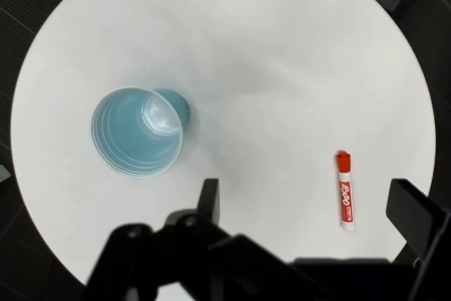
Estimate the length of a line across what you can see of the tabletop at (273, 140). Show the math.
True size ≈ 59.5 cm
Endpoints: (11, 140), (434, 140)
Size in pixels = 434 - 11 = 423 px
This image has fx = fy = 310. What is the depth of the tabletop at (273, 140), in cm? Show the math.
Depth = focal length * true size / size in pixels = 310 * 59.5 / 423 = 43.6 cm
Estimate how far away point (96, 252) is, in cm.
49.8
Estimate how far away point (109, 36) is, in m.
0.394
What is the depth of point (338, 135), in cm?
43.2
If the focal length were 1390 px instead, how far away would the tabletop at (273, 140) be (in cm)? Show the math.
Depth = focal length * true size / size in pixels = 1390 * 59.5 / 423 = 195.5 cm
